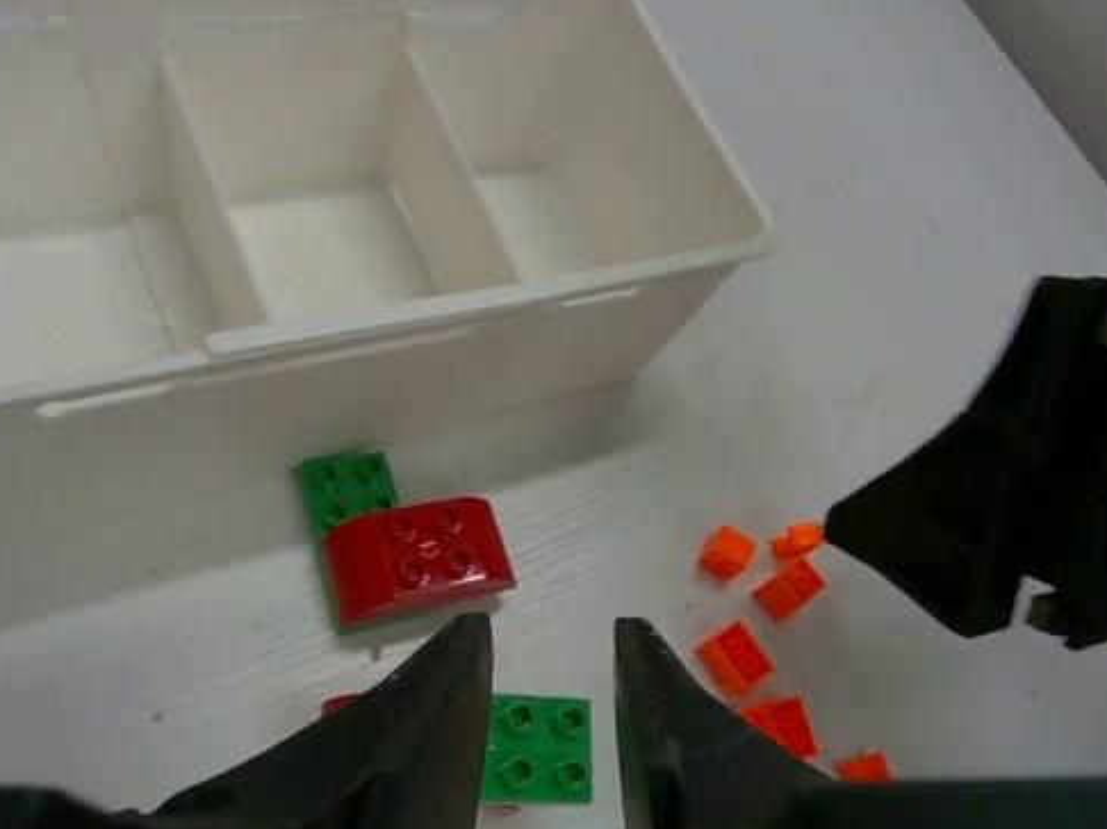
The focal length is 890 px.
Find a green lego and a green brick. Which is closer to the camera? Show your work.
Green lego: pixel (540, 764), depth ≈ 26.2 cm
Green brick: pixel (345, 486), depth ≈ 31.7 cm
Depths: 26.2 < 31.7
Answer: green lego
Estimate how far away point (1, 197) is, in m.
0.312
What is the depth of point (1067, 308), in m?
0.222
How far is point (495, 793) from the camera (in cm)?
25.4
